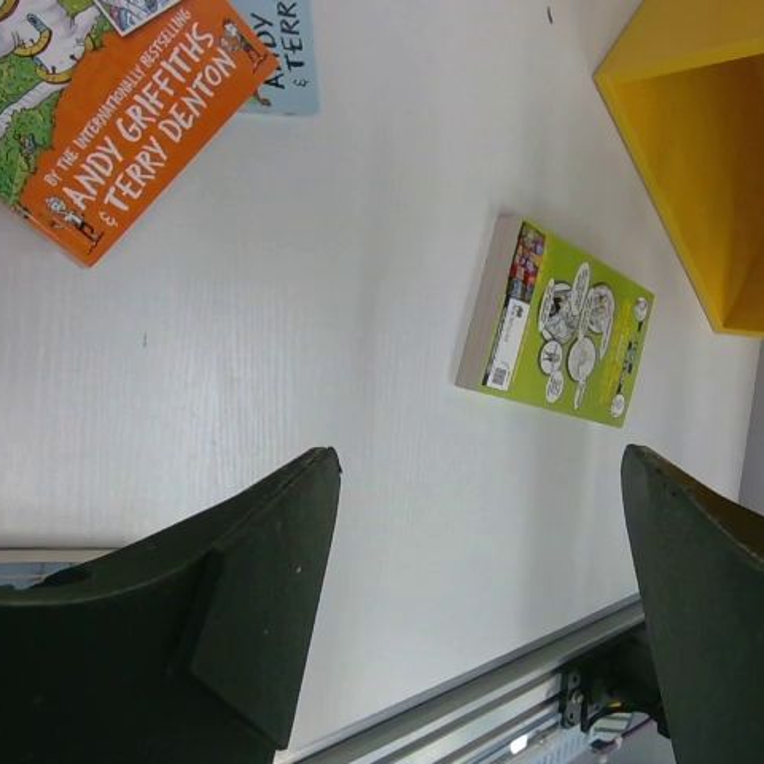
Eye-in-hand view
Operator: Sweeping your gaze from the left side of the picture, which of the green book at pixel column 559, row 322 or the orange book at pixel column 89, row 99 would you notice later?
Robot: the green book
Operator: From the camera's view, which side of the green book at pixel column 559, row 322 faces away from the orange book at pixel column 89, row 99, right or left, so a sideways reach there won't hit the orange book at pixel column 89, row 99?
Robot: right
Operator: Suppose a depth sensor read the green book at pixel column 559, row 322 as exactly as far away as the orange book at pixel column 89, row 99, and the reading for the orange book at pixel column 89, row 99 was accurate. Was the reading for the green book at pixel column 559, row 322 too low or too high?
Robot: too low
